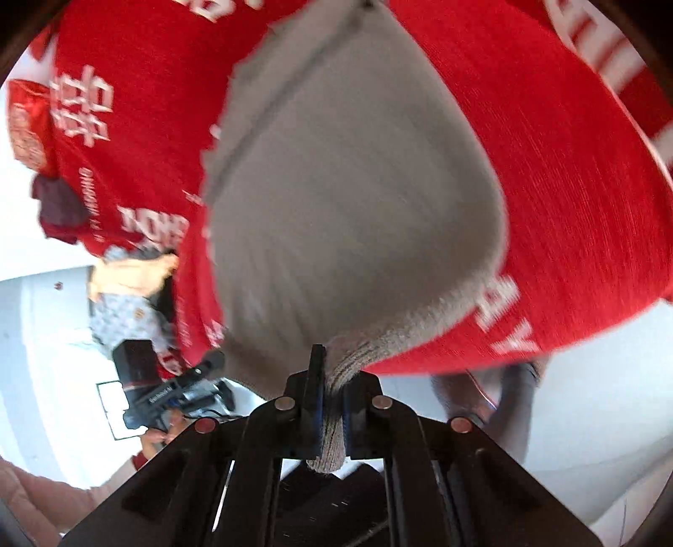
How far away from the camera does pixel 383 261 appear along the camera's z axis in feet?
0.532

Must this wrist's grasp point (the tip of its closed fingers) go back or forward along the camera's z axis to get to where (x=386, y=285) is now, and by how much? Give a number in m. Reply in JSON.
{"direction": "forward", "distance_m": 0.030}

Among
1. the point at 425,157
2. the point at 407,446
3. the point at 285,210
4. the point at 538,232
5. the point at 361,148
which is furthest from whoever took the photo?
the point at 285,210

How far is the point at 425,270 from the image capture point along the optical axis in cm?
13.7

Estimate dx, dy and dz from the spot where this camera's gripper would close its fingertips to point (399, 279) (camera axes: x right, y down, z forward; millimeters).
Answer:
(40, -41, 22)

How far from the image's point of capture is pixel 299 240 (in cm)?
23.1

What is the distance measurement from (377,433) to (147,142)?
27.64 inches

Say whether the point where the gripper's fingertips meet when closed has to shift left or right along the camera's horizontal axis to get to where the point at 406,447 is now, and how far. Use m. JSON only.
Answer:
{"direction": "right", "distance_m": 0.020}

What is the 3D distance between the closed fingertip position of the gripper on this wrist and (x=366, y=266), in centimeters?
7.0

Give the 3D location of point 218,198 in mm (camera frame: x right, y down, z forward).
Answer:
(-179, -140, 370)

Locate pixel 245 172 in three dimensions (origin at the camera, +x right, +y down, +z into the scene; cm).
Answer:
(-11.2, -14.9, 30.4)

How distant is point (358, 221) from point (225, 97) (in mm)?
446

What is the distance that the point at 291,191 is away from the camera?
0.238 m

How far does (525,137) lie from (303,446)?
166 mm

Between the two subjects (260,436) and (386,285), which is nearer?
(260,436)

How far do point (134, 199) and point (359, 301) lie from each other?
0.834 m

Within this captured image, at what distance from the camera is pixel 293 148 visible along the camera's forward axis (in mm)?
231

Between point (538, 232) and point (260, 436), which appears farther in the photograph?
point (538, 232)

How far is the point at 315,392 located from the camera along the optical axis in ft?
0.297

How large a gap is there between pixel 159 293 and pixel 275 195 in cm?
98.0

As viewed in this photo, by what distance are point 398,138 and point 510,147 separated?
0.247ft

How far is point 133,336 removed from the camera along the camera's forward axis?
2.872 feet

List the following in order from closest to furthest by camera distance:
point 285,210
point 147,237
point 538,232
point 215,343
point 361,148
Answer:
point 538,232
point 361,148
point 285,210
point 215,343
point 147,237

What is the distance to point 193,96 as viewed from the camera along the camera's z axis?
0.351 metres

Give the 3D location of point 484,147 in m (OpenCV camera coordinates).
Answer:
(0.082, -0.074, 0.105)

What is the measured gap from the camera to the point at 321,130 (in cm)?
20.2

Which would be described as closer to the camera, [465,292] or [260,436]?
[260,436]
